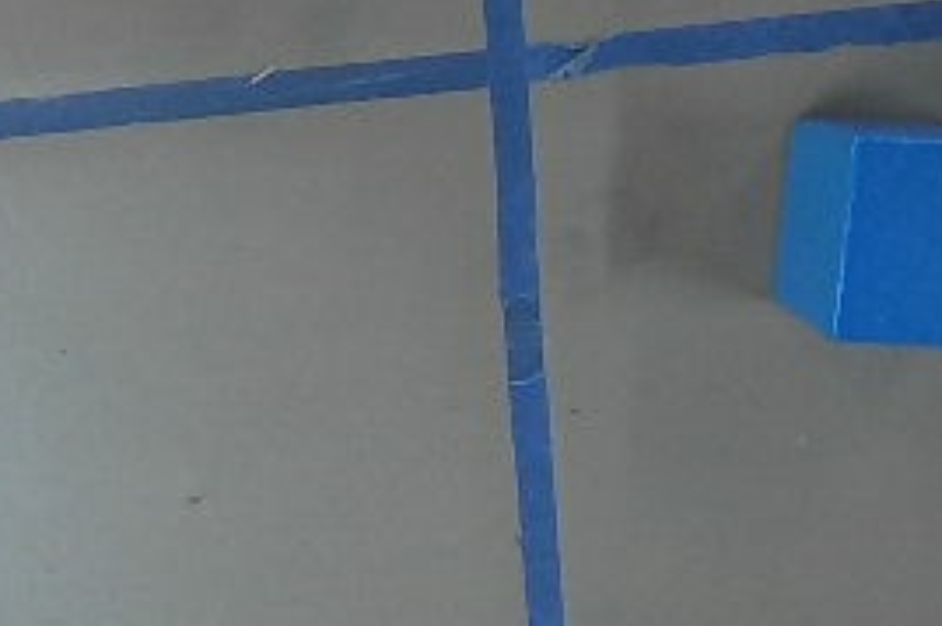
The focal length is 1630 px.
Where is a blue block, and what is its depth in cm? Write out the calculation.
Position in the image: (915, 232)
Edge pixels: (910, 343), (929, 127)
Size in pixels = sqrt((929 - 910)^2 + (343 - 127)^2) = 217 px
Actual size ≈ 5.0 cm
Depth = focal length * actual size / size in pixels = 1630 * 5.0 / 217 = 37.6 cm
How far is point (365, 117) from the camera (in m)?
0.425
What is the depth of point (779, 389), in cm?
43.4
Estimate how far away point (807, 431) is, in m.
0.436
